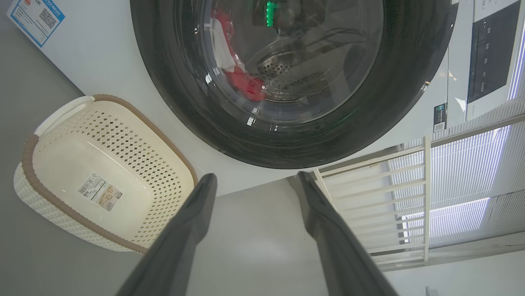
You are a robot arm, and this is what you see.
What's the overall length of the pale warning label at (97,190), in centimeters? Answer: I make the pale warning label at (97,190) about 7.7 centimeters.
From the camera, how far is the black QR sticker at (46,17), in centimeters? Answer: 33.7 centimeters.
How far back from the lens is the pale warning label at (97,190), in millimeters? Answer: That's 410 millimeters.
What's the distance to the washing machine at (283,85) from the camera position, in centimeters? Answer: Close to 41.9 centimeters.
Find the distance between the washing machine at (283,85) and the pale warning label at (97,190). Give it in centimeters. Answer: Roughly 44.7 centimeters in a straight line.
